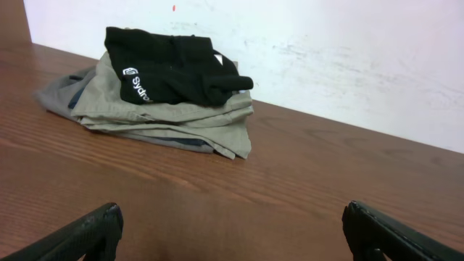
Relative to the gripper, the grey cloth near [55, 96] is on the left.
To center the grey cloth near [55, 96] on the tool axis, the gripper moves 0.28 metres left and 0.04 metres down.
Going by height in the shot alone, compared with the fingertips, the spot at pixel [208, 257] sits lower.
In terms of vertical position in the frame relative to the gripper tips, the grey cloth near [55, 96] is further up.
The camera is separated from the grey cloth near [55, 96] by 0.37 metres.
